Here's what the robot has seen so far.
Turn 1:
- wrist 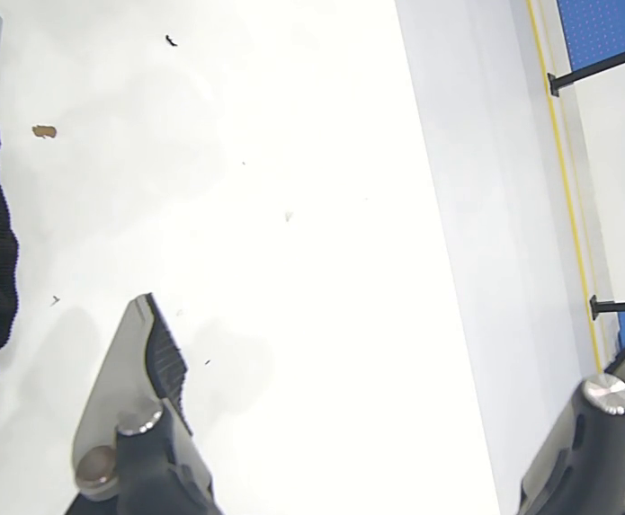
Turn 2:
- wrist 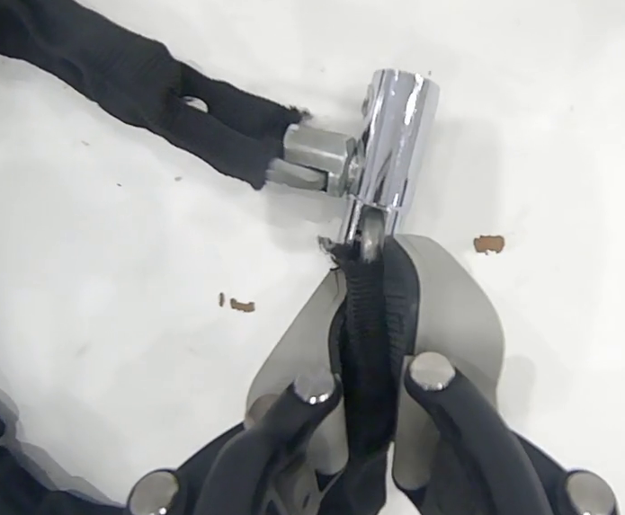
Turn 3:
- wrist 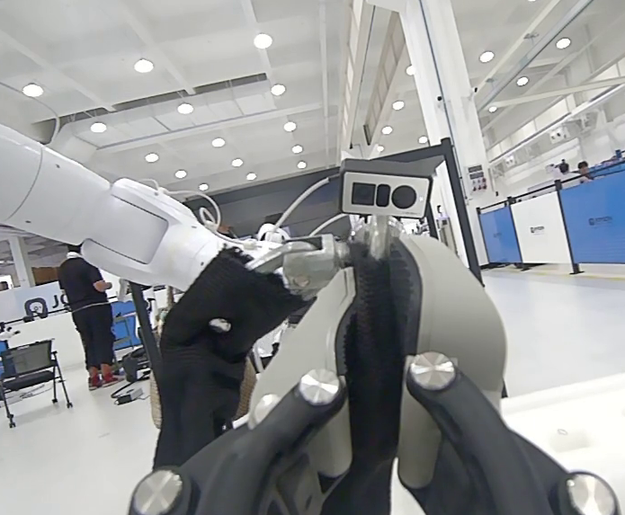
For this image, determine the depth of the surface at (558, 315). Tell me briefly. 3.04 m.
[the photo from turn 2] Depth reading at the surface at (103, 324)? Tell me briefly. 0.15 m or so.
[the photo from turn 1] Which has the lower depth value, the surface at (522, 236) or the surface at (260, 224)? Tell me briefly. the surface at (260, 224)
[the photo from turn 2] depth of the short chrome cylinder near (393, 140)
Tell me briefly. It's 0.11 m away.
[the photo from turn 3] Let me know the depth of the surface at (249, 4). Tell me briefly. Maybe 4.59 m.
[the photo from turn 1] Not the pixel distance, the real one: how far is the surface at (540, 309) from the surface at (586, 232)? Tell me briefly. Around 0.83 m, point to point.
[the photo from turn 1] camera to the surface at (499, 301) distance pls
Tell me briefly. It's about 1.71 m away.
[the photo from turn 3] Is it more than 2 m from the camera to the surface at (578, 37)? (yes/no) Yes
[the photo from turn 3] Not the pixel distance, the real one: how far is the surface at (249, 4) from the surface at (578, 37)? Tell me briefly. They're about 3.98 m apart.
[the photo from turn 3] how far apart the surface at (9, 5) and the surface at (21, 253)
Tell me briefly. 3.41 m
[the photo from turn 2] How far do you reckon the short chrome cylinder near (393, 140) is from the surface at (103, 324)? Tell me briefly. Around 0.11 m, point to point.
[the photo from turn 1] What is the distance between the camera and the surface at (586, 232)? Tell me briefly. Close to 2.40 m.
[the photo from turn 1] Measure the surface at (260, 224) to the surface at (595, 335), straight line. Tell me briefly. They're about 2.76 m apart.
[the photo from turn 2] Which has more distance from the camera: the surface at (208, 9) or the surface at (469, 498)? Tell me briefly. The surface at (208, 9) is deeper.
